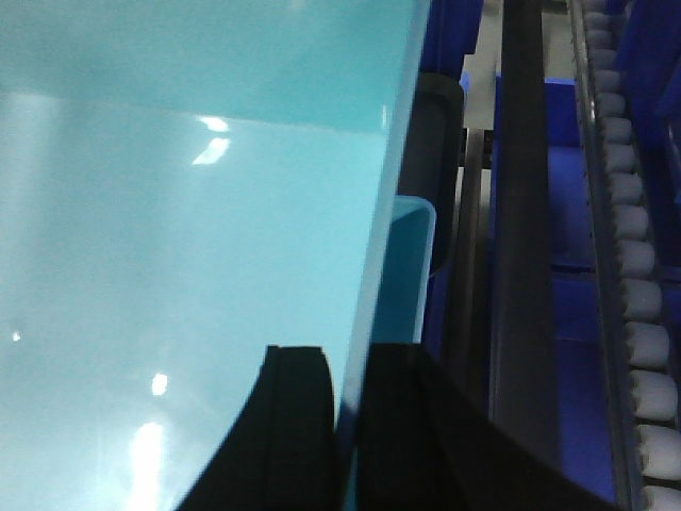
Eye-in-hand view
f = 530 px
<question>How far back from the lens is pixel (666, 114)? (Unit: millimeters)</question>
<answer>Somewhere near 432 millimeters.</answer>
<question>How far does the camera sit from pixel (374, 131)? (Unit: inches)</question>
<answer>Looks like 9.3 inches.</answer>
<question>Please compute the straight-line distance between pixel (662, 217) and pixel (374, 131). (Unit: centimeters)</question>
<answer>Around 31.7 centimeters.</answer>
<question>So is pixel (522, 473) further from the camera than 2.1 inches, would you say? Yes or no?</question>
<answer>Yes</answer>
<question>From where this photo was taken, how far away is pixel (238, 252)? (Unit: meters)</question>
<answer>Somewhere near 0.224 meters.</answer>
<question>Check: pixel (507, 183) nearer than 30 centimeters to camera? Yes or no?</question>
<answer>No</answer>
